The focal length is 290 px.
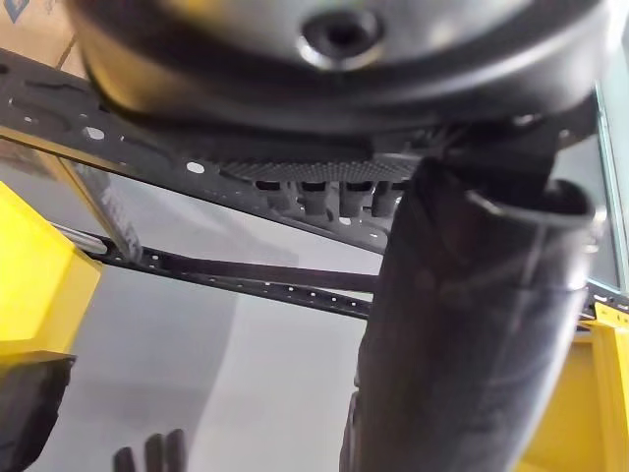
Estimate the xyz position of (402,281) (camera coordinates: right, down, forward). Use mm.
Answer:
(16, 6, 62)

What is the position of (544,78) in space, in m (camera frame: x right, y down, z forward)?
(0.035, -0.028, 0.047)

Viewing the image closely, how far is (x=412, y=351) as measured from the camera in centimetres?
6.2

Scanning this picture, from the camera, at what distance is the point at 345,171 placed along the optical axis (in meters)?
0.07

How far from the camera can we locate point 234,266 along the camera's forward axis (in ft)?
1.82

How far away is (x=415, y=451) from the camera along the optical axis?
68mm

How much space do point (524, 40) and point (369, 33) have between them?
0.02 meters

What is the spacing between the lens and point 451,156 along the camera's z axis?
5.6 cm

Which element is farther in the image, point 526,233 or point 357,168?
point 357,168

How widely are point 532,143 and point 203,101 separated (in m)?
0.06

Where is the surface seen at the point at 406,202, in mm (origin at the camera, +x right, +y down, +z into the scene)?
(17, -11, 65)

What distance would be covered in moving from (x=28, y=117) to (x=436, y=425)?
0.27 metres

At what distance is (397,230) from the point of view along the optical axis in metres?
0.07

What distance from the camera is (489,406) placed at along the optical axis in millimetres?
55

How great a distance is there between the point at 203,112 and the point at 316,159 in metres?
0.02

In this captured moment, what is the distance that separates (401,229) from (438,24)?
1.45 inches

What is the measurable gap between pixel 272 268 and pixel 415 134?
49.7 cm

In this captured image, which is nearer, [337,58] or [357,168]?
[337,58]

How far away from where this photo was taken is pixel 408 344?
0.06 m

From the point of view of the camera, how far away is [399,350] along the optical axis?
0.07 m
